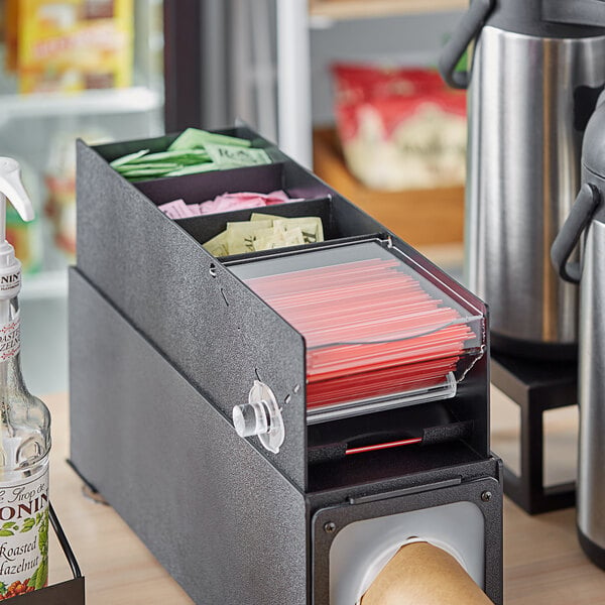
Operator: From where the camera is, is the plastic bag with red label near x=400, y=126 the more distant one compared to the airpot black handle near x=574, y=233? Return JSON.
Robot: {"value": true}
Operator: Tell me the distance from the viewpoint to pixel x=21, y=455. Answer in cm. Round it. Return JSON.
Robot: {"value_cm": 168}
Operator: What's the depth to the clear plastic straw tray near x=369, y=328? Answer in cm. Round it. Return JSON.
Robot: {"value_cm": 161}
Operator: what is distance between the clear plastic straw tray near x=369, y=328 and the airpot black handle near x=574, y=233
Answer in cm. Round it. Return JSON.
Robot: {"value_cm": 25}
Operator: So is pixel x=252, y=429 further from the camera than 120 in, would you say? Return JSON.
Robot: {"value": false}
